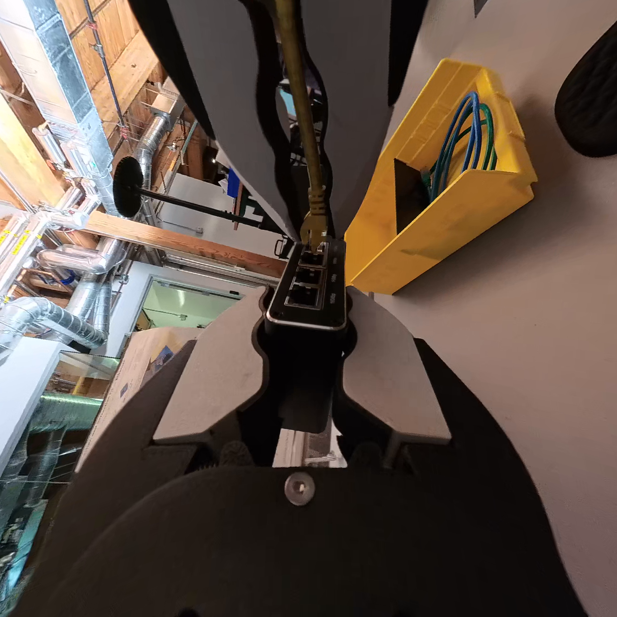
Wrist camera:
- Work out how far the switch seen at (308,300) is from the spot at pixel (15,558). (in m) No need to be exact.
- The Euclidean distance from the switch seen at (308,300) to the spot at pixel (15,558) measures 4.94 meters.
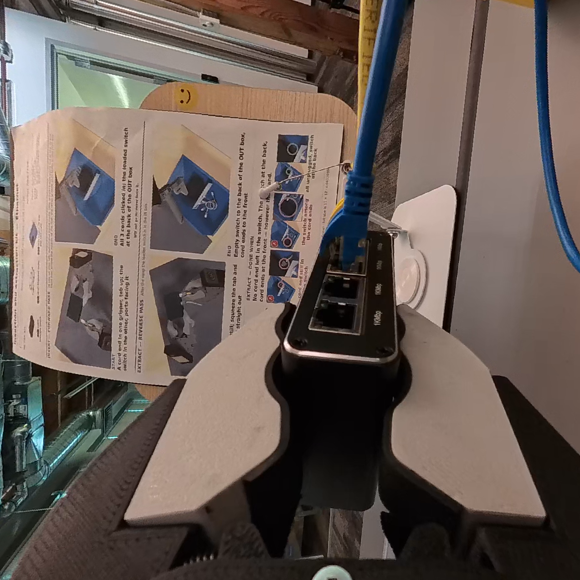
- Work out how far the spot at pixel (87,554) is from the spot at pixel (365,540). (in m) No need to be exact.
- The Euclidean distance from the spot at pixel (87,554) to the spot at pixel (365,540) measures 0.64 meters.
